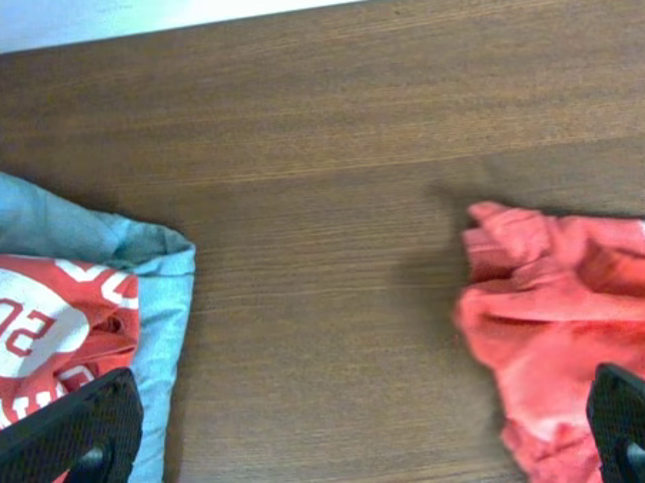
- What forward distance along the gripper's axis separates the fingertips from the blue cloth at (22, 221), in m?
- Still 0.250 meters.
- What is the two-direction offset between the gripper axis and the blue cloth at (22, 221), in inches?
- Go 10.6 inches left and 3.2 inches down.
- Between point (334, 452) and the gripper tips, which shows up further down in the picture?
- In the picture, point (334, 452) appears further down.
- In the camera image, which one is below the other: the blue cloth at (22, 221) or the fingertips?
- In the camera image, the fingertips are below the blue cloth at (22, 221).
